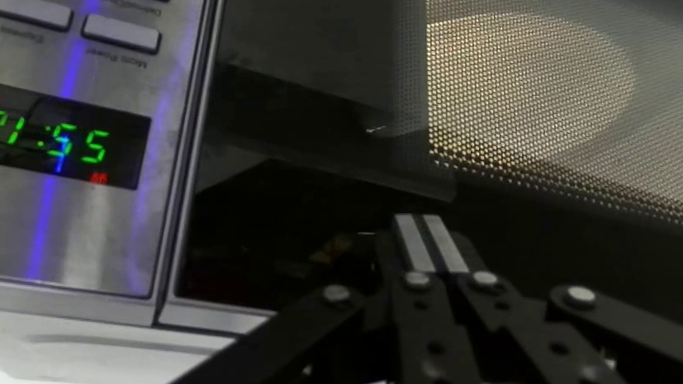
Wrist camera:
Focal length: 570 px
- estimated depth of the point at (135,65): 17.3cm
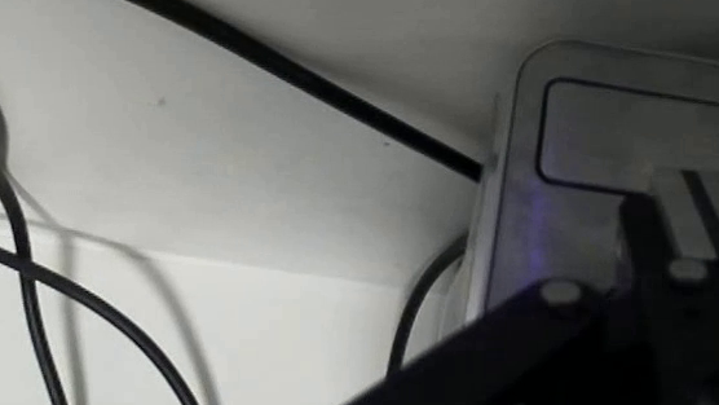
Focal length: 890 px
- estimated depth of the point at (479,61): 25.5cm
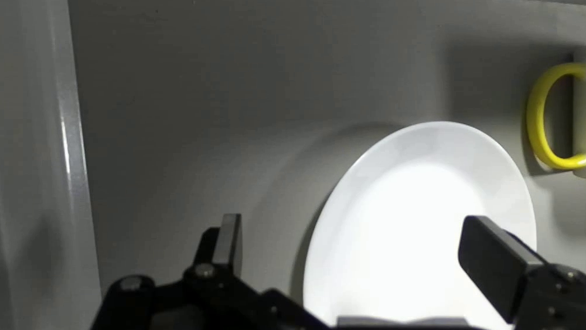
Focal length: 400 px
- estimated depth of the point at (512,28): 29.7cm
